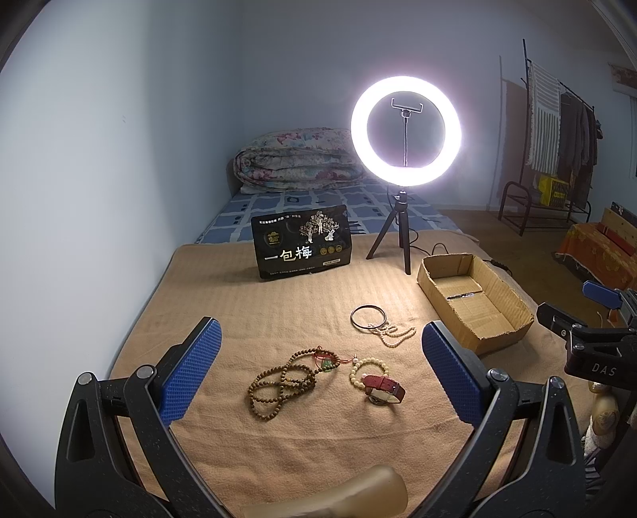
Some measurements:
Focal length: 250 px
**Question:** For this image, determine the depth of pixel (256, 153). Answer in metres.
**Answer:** 1.171 m

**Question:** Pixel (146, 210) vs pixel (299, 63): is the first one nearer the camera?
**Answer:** Yes

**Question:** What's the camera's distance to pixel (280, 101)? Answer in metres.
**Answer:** 1.456 m

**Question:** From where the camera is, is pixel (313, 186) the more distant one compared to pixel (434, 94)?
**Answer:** Yes

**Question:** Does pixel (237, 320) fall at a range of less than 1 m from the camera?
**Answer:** Yes

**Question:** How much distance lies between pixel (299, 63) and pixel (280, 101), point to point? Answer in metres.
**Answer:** 0.311 m

